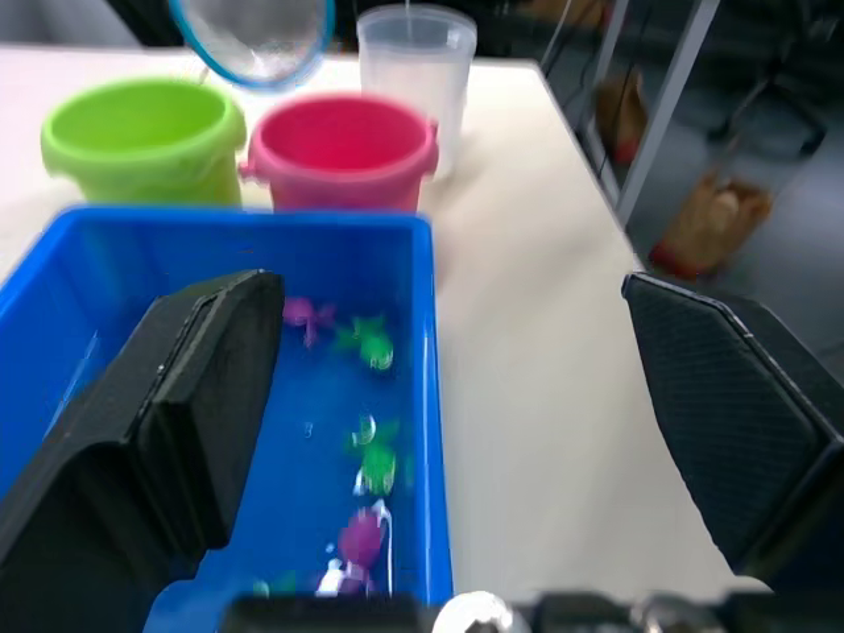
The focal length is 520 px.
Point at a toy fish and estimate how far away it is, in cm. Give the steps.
Position in the image: (367, 335)
Endpoints: (339, 347), (390, 342)
Apparent size = √((390 - 339)² + (347 - 342)²) = 51 px
Physical size ≈ 2.7 cm
Distance from the camera = focal length · physical size / apparent size = 520 · 2.7 / 51 = 27.5 cm
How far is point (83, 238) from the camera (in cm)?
26.0
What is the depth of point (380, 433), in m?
0.237
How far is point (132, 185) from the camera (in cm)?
27.5
